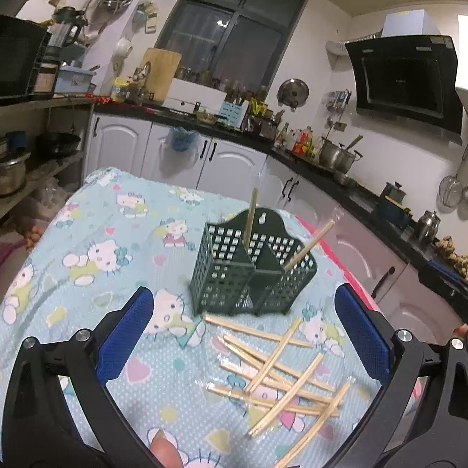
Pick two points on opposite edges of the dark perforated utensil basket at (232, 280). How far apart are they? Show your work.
True size ≈ 14.6 cm
Edge pixels: (252, 225), (254, 313)
Size in the image = √((254 − 252)² + (313 − 225)²) = 88 px
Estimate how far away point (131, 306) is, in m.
0.087
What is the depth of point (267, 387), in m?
0.236
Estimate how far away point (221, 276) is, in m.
0.287
